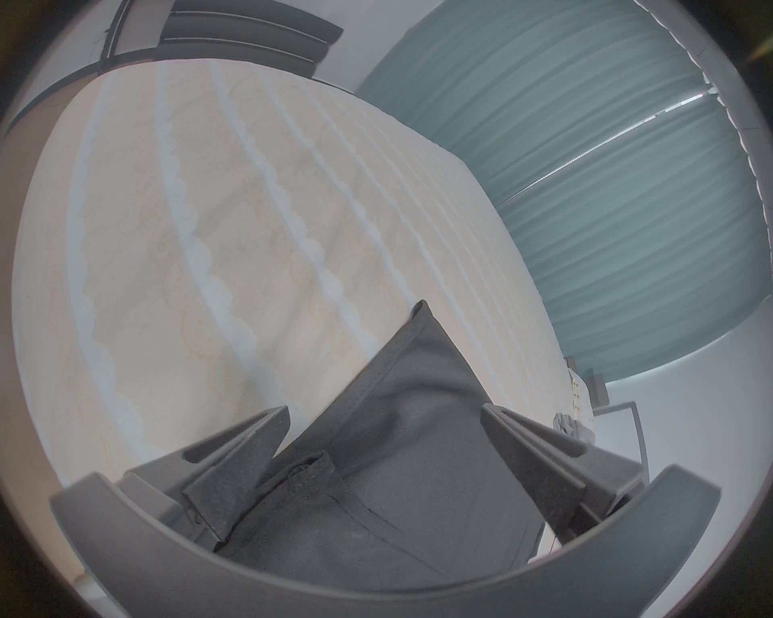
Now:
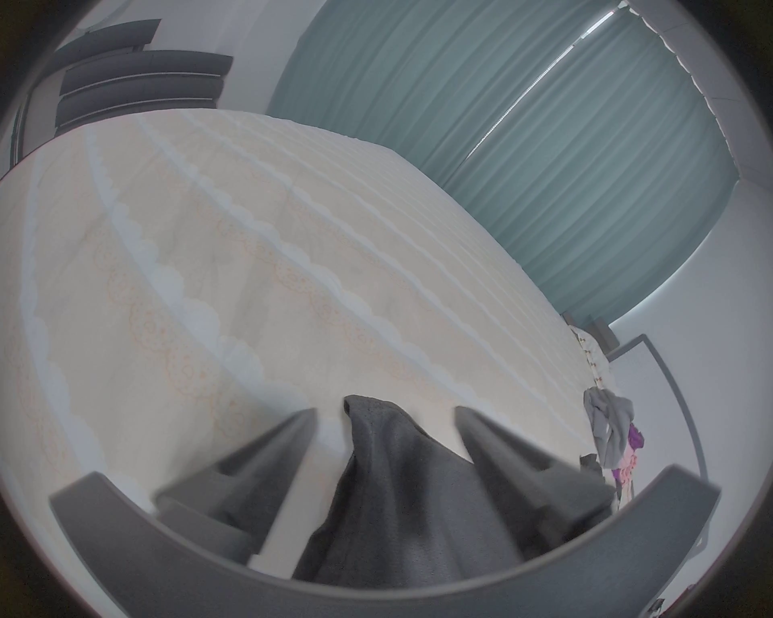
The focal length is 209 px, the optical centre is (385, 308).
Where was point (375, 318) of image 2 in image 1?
[437, 266]
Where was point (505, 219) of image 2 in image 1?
[543, 254]
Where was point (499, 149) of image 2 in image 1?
[558, 190]
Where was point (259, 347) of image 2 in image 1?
[394, 251]
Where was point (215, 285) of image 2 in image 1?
[378, 218]
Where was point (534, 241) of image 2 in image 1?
[562, 282]
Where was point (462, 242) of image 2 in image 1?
[496, 255]
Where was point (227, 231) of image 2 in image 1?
[380, 195]
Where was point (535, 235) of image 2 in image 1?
[565, 277]
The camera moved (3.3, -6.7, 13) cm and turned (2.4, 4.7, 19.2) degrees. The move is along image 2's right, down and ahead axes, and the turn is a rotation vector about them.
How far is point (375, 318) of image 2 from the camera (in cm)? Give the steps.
Match in image 1: (437, 266)
Lens distortion: small
With the camera's turn undone = (437, 266) rotated by (-2.4, -4.7, -19.2) degrees = (404, 264)
Disparity in y = 264 - 318 = -54 px
Pixels from centre = 264 - 308 = -44 px
Depth = (focal length · move down - pixels from centre · move ahead) / disparity = (209 · (-6.7) - (-44) · 13) / (-54) = (-1400.3 - (-572)) / (-54) = -828.3 / (-54) = 15.3 cm
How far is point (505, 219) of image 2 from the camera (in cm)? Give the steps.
Match in image 1: (543, 254)
Lens distortion: too large to triangulate
Depth ≈ 118.3 cm
